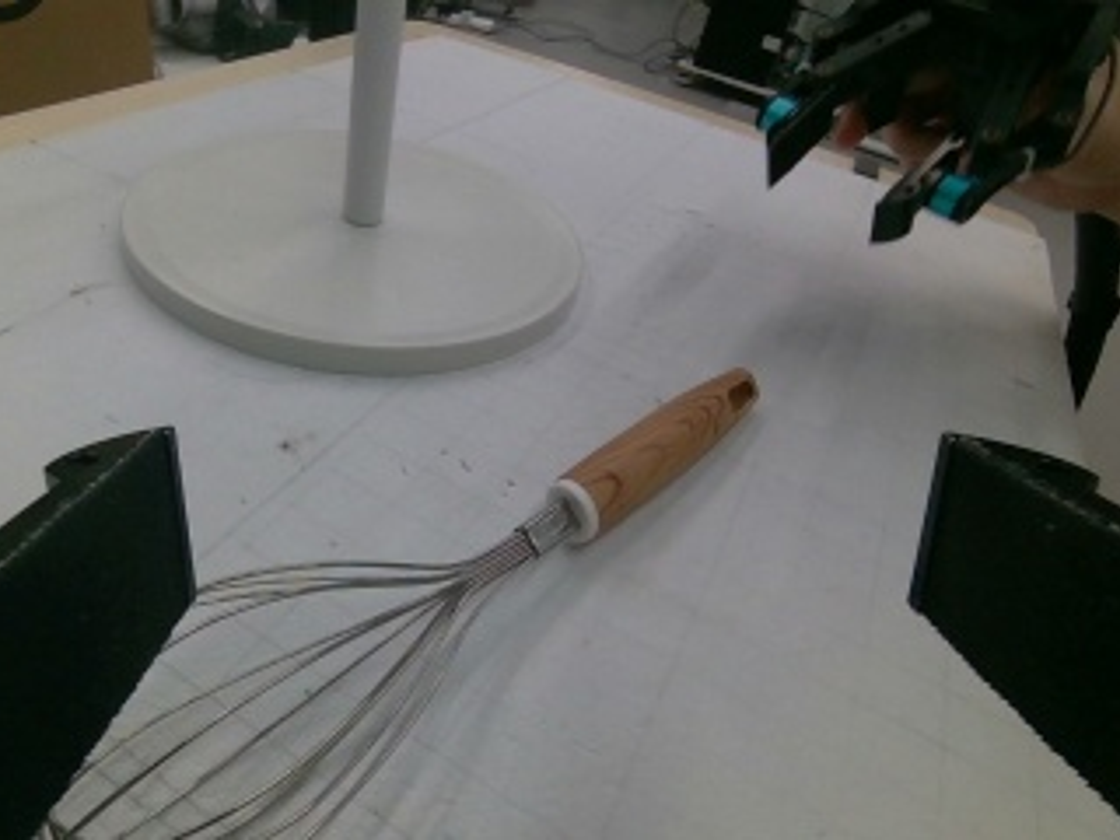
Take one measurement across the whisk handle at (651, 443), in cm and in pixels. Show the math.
Actual span ~ 2.1 cm
Opposite edges: (636, 424), (674, 474)
Span in pixels = sqrt((674 - 636)**2 + (474 - 424)**2) = 63 px
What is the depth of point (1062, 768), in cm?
20.1
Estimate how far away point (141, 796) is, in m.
0.156
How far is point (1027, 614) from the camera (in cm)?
7.8
